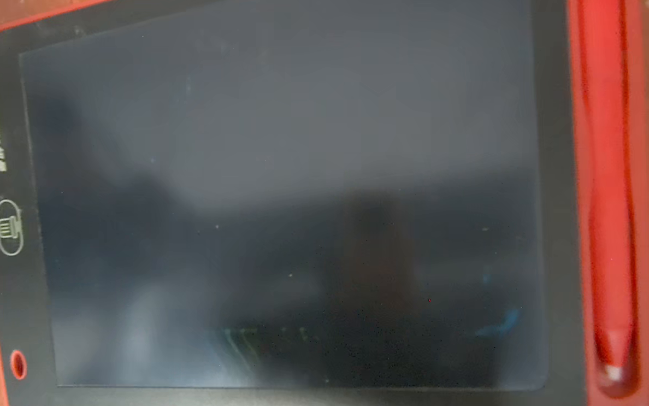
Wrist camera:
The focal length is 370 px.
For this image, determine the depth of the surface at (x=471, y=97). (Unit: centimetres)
About 11.3 centimetres from the camera.
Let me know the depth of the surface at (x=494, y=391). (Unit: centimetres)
Depth: 10.8 centimetres.
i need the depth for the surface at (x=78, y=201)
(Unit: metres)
0.129 metres, roughly.
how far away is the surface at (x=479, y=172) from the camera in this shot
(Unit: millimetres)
It's roughly 111 millimetres from the lens.
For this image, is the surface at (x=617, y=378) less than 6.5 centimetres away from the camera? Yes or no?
No.
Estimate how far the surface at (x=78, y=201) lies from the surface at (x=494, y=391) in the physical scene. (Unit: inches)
My estimate is 6.0 inches.
